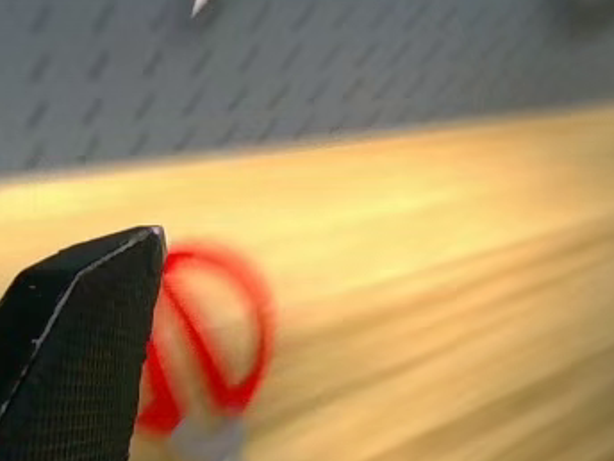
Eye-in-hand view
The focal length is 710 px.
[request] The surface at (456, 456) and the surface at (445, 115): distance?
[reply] I'd say 9.2 inches.
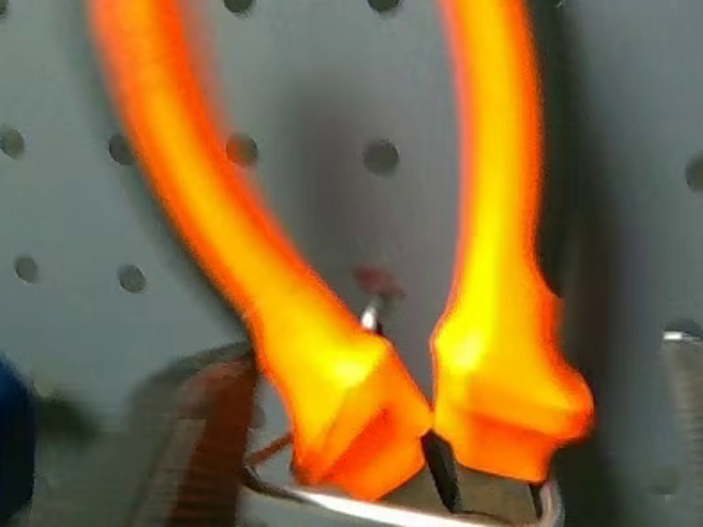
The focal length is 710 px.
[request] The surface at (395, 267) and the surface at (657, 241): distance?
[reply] I'd say 1.9 inches.
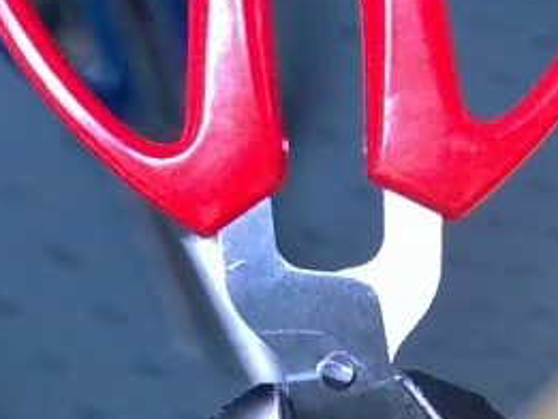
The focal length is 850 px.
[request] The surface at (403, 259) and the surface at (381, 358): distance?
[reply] I'd say 0.5 inches.
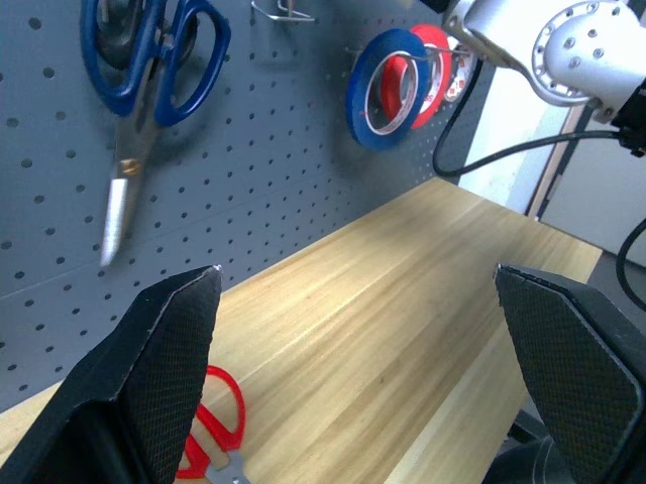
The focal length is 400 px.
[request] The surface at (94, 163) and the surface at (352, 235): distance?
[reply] I'd say 13.6 inches.
